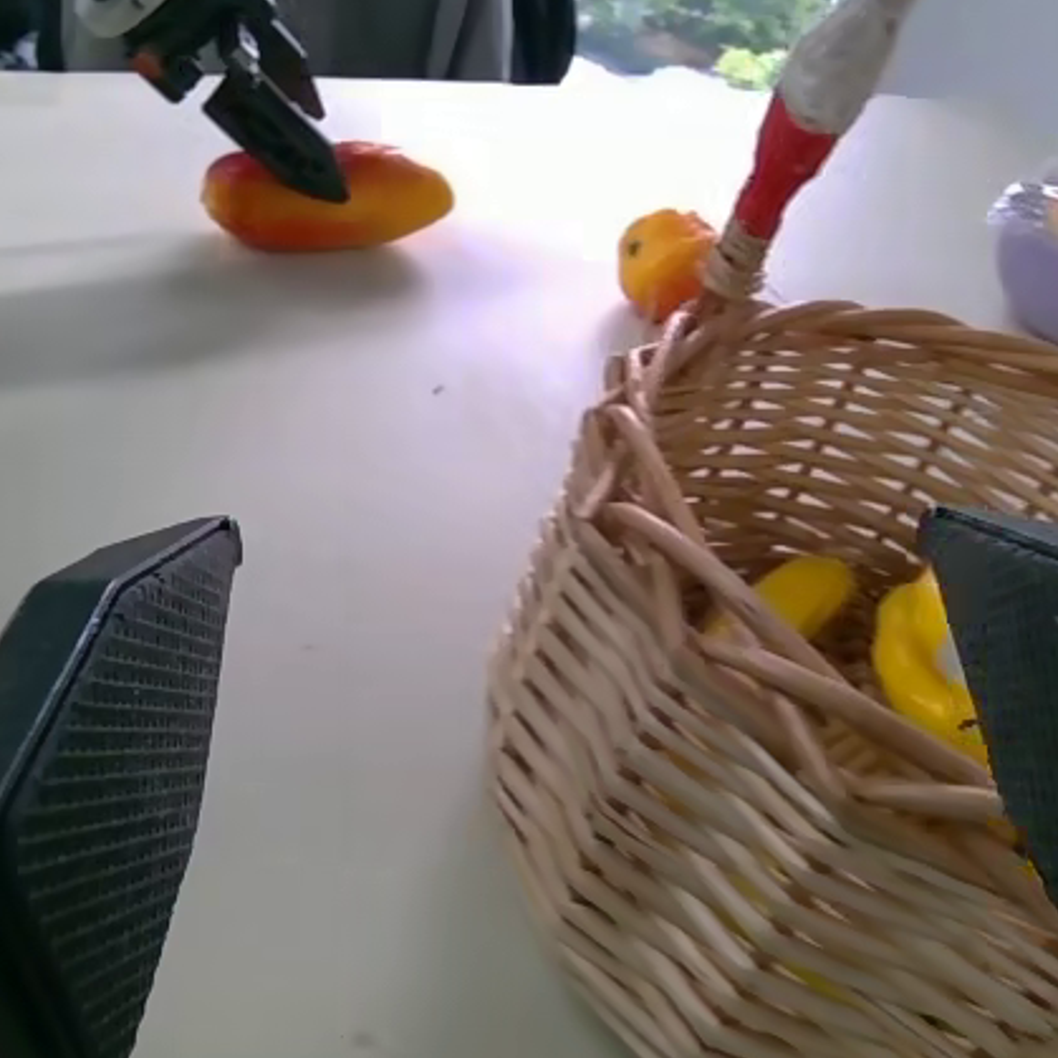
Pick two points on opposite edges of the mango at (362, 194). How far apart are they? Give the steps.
Physical size ≈ 11.3 cm
Edges: (205, 206), (450, 188)
Size in the image = √((450 − 205)² + (206 − 188)²) = 246 px
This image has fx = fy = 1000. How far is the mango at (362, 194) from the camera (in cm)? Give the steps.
Distance = focal length × physical size / size in the image = 1000 × 11.3 / 246 = 45.9 cm
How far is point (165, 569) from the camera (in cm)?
8.1
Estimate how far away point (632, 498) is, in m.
0.187
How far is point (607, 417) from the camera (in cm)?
20.5
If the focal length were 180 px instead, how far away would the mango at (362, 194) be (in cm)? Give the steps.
Distance = focal length × physical size / size in the image = 180 × 11.3 / 246 = 8.3 cm
